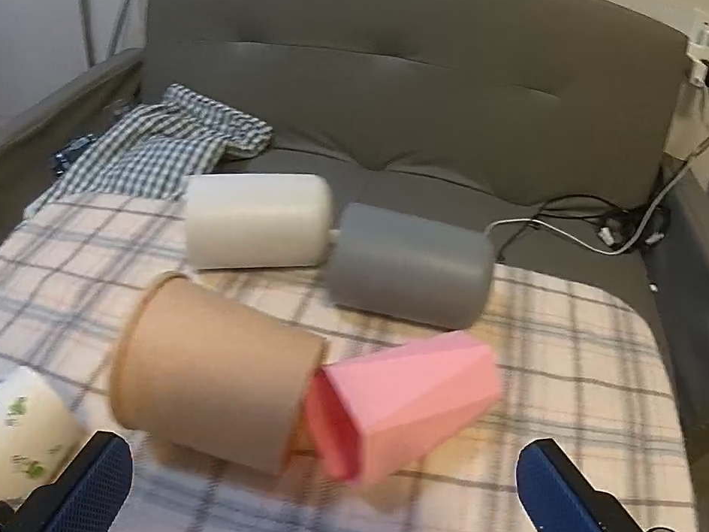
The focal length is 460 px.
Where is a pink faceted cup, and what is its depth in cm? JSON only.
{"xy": [409, 404], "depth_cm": 20.9}
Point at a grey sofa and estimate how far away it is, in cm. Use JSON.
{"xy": [402, 77], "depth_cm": 81.2}
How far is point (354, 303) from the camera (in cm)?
31.2
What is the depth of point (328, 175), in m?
0.876
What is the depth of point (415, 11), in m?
0.733
